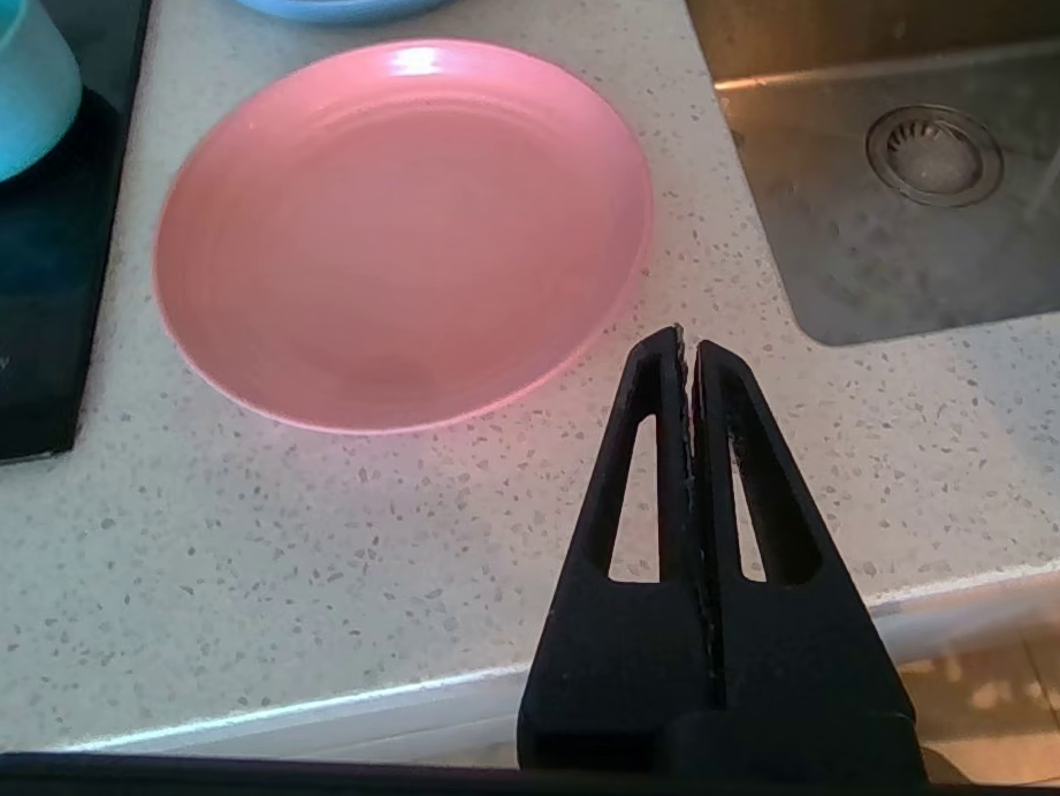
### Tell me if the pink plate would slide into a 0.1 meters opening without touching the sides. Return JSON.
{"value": false}

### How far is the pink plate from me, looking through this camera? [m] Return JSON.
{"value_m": 0.345}

